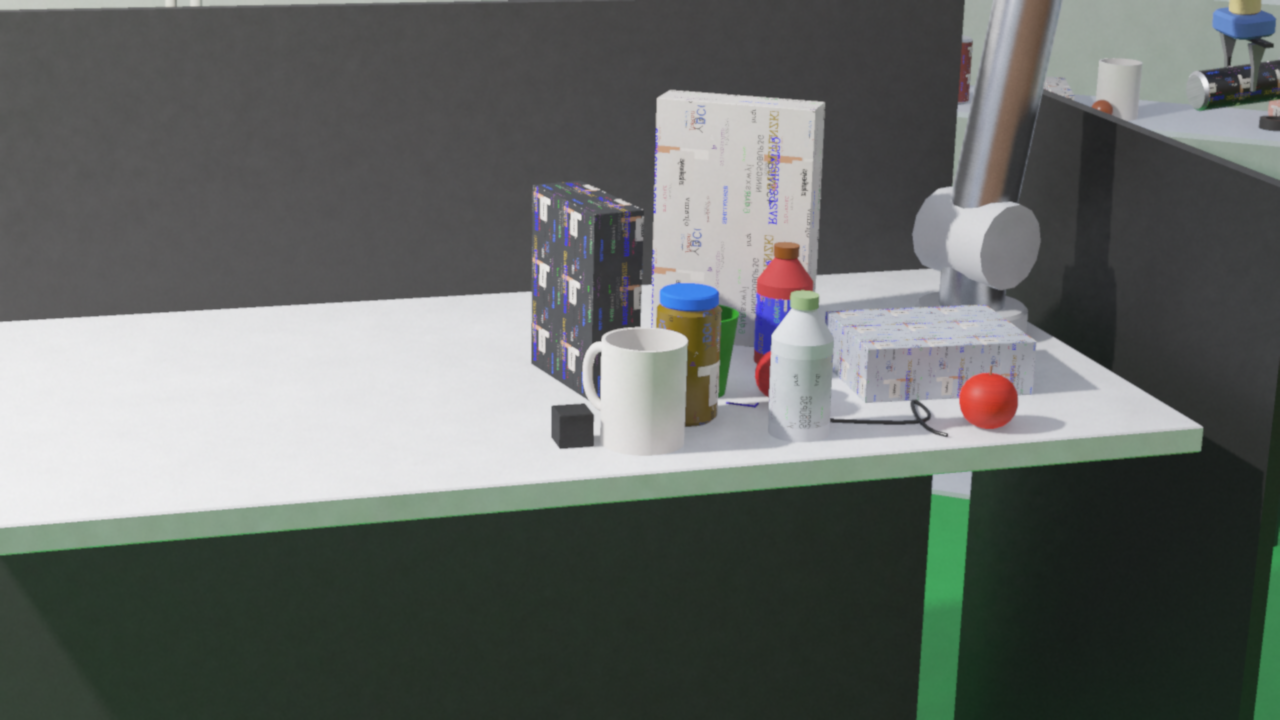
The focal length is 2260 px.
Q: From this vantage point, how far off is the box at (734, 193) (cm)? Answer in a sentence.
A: The box at (734, 193) sits 264 cm from the camera.
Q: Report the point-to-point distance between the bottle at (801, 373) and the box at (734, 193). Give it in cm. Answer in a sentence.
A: The vector from the bottle at (801, 373) to the box at (734, 193) has a length of 37 cm.
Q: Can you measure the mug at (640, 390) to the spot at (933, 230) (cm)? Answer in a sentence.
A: The distance separating the mug at (640, 390) and the spot at (933, 230) is roughly 59 cm.
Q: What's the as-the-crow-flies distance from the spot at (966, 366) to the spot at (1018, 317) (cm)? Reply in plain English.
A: Straight-line distance, the spot at (966, 366) to the spot at (1018, 317): 24 cm.
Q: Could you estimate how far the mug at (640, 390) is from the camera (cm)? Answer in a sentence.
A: The distance from the camera to the mug at (640, 390) is 229 cm.
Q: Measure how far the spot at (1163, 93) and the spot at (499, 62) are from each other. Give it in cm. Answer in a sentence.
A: The spot at (1163, 93) and the spot at (499, 62) are 321 cm apart.
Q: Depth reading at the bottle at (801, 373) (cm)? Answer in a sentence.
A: In this image, the depth of the bottle at (801, 373) is roughly 234 cm.
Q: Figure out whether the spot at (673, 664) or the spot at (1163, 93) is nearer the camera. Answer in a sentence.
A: The spot at (1163, 93) and the spot at (673, 664) differ in depth, and the closer of them is the spot at (673, 664).
